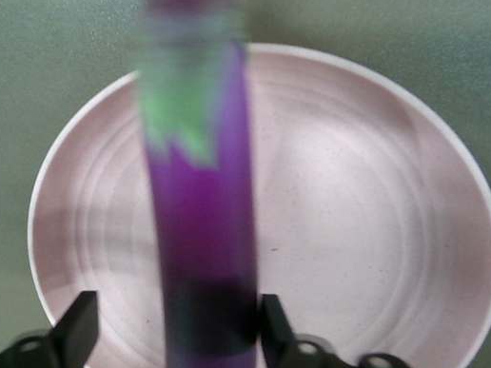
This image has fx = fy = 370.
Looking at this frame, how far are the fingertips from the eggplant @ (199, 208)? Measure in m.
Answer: About 0.062 m
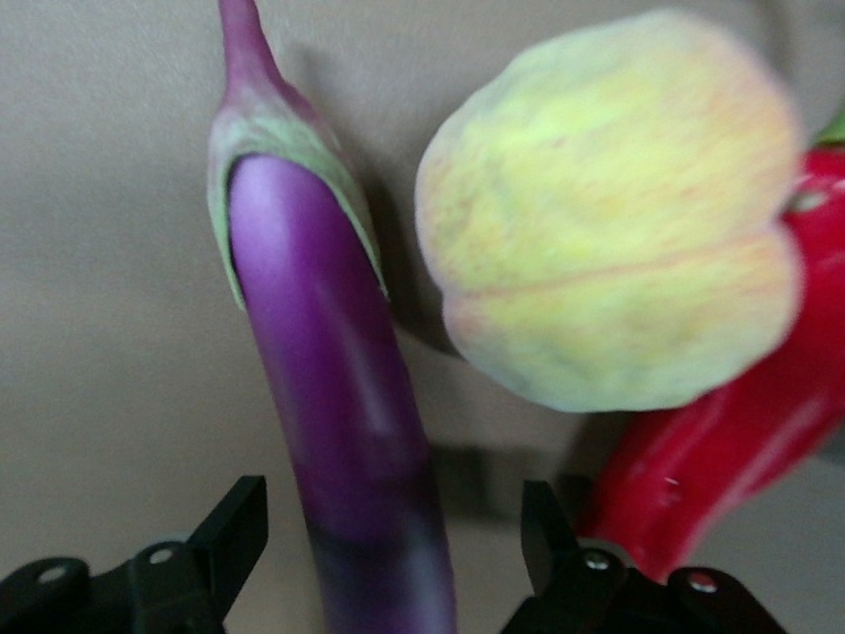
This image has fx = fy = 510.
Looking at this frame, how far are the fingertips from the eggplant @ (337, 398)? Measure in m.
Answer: About 0.068 m
